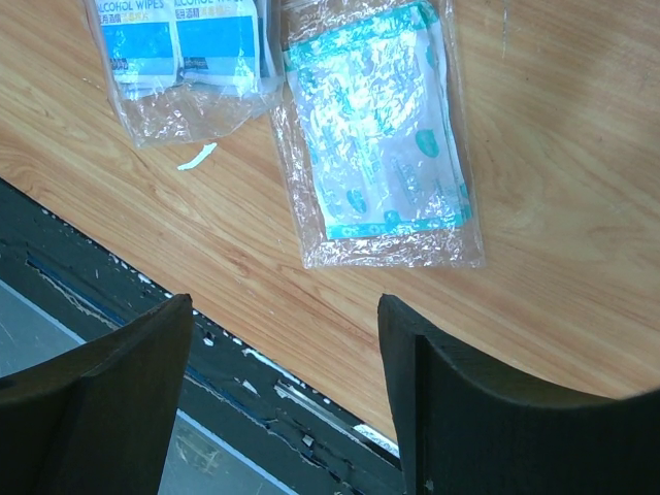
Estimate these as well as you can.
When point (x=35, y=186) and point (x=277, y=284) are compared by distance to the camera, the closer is point (x=277, y=284).
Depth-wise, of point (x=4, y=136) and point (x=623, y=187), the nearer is point (x=623, y=187).
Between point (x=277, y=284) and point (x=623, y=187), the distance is 0.169 meters.
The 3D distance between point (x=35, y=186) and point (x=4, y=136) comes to 0.039 meters.
